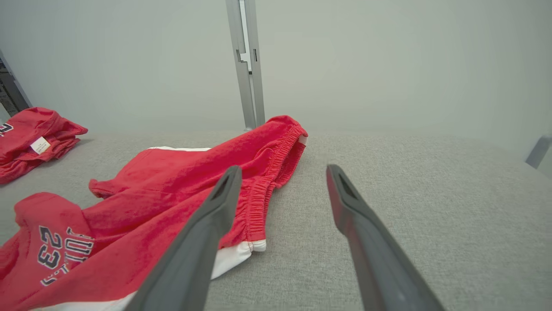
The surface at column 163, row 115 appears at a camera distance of 0.801 meters.
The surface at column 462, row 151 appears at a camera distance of 0.351 meters.
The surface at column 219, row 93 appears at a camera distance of 0.730 meters.
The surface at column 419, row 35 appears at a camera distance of 0.563 meters.
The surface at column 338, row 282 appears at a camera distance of 0.182 meters.
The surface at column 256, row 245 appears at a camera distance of 0.190 meters.
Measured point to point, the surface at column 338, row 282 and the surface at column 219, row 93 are 0.680 meters apart.
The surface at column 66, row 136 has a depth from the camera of 0.430 meters.
